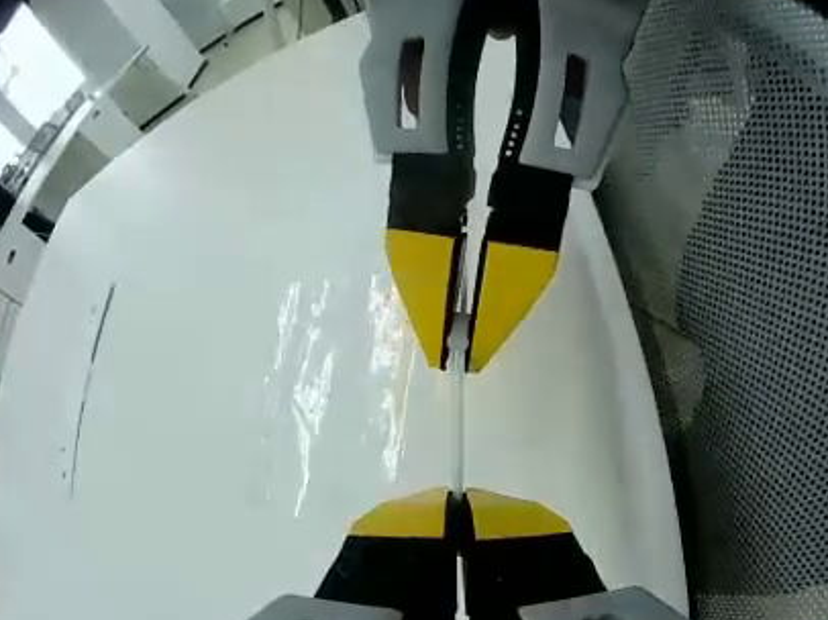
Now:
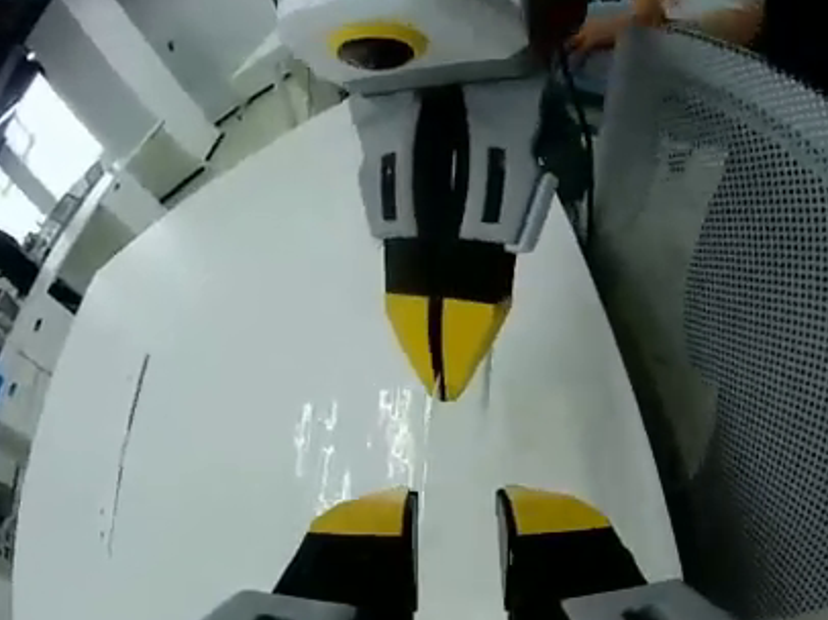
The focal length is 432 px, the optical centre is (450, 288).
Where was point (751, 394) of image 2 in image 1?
[765, 362]
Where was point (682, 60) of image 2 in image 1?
[721, 0]
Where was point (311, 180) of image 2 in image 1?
[294, 101]
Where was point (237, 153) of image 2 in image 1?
[222, 76]
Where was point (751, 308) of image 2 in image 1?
[775, 270]
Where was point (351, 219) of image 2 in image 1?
[343, 147]
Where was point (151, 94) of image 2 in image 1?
[137, 21]
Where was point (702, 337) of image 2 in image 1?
[715, 294]
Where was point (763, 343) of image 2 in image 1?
[785, 309]
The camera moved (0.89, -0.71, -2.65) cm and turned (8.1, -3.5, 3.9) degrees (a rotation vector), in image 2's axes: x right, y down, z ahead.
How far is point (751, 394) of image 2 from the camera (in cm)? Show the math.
In image 1: (765, 362)
Lens distortion: too large to triangulate
Estimated depth ≈ 16.9 cm
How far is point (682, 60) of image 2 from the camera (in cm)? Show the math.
In image 1: (721, 0)
Lens distortion: too large to triangulate
Estimated depth ≈ 18.1 cm
